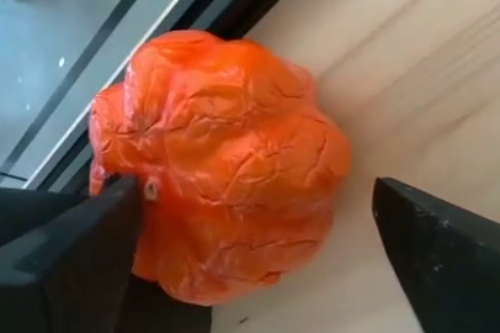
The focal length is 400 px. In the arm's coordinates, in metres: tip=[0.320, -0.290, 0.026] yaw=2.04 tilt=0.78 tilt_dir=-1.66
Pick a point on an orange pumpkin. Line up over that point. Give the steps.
Orange pumpkin: pixel (211, 125)
Going straight down, the gripper lands at: (263, 191)
Gap right in the image ≈ -0.002 m
Gap up in the image ≈ 0.018 m
Image right, in the arm's axes = (cos(yaw), sin(yaw)) = (cos(2.04), sin(2.04)) = (-0.452, 0.892)
Image up, in the arm's axes = (-sin(yaw), cos(yaw)) = (-0.892, -0.452)
Move = gap right × image right + gap up × image up = -0.002 × (-0.452, 0.892) + 0.018 × (-0.892, -0.452) = (-0.015, -0.010) m
Goal = tip + move = (0.320, -0.290) + (-0.015, -0.010) = (0.305, -0.300) m
Distance to move = √((-0.015)² + (-0.010)²) = 0.018 m
Lined up before moving (within 0.02 m)? 0.018 < 0.02, so yes
